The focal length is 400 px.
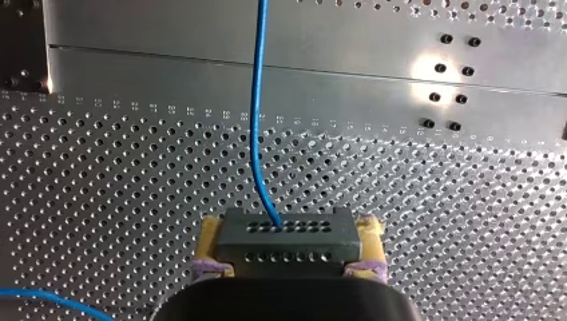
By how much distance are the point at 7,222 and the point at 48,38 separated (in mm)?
227

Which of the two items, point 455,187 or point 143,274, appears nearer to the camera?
point 455,187

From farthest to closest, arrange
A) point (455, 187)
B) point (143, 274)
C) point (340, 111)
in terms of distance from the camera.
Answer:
point (143, 274) → point (455, 187) → point (340, 111)

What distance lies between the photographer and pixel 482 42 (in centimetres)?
42.6

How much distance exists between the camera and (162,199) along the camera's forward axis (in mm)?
476

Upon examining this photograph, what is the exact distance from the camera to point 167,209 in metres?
0.48

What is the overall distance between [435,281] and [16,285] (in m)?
0.53

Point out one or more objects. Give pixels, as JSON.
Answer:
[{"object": "dark grey block-shaped connector", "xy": [284, 230]}]

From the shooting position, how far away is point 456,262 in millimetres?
507

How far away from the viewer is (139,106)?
44.3 centimetres

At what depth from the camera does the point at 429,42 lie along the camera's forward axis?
42.5 centimetres

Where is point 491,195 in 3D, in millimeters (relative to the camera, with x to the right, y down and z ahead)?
(245, 29, 480)

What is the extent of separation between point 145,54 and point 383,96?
0.853 feet

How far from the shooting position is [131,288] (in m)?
0.51

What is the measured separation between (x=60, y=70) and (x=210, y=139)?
172 millimetres

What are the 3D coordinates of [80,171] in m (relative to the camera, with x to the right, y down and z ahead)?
(-0.235, 0.000, 0.465)

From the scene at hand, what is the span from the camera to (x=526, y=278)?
0.52 m

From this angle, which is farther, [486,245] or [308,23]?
[486,245]
